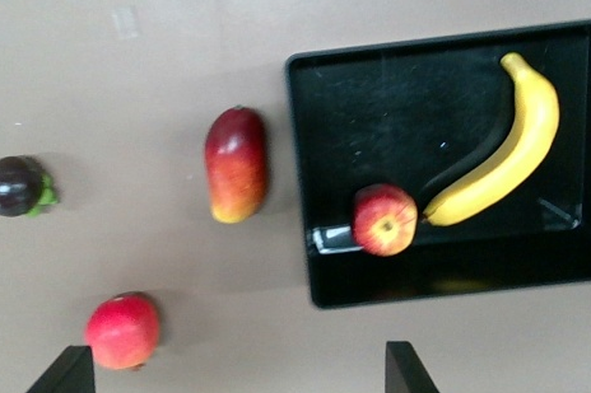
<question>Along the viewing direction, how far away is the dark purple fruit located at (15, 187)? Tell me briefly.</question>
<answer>Approximately 19.4 inches.</answer>
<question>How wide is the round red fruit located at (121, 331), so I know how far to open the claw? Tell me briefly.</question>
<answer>Probably around 3.2 inches.</answer>
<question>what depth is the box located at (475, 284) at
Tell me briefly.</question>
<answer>Approximately 18.7 inches.</answer>
